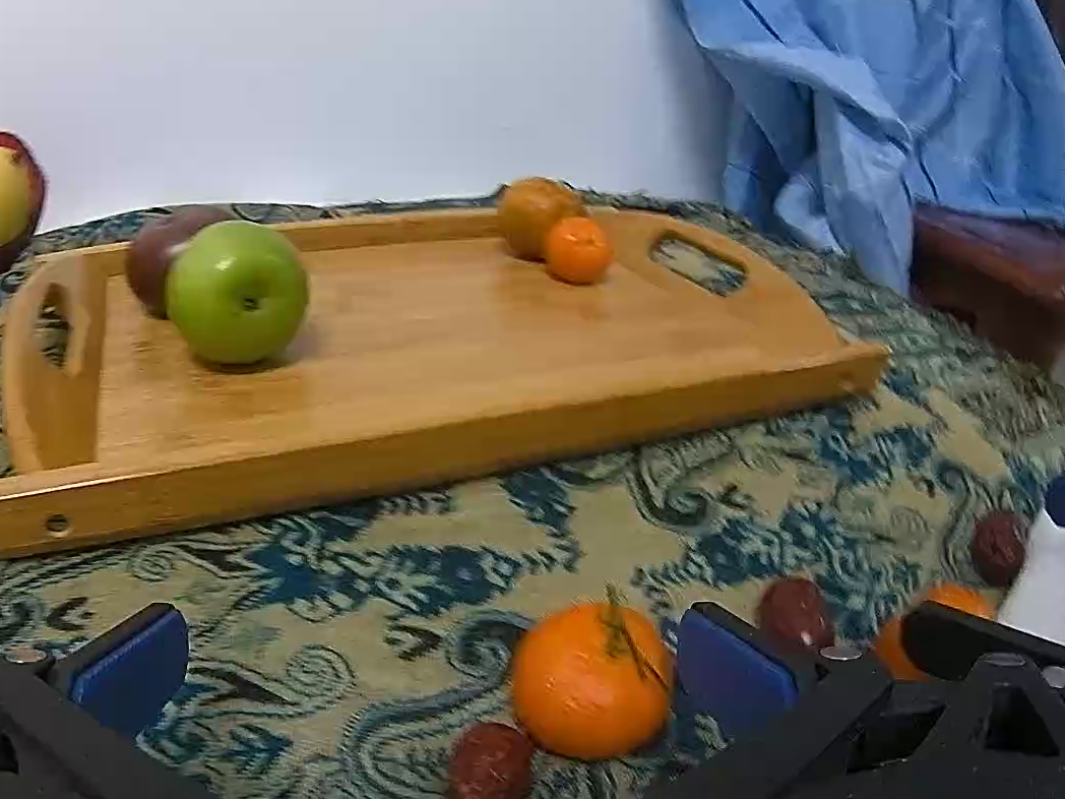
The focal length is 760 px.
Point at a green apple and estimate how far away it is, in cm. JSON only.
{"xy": [236, 293], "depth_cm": 27.8}
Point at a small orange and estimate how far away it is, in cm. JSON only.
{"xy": [579, 249], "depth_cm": 39.2}
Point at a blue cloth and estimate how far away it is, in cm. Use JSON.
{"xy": [849, 18], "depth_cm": 61.2}
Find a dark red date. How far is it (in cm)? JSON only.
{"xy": [490, 765], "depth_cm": 15.2}
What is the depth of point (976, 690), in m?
0.074
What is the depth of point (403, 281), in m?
0.397
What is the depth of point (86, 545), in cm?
21.1
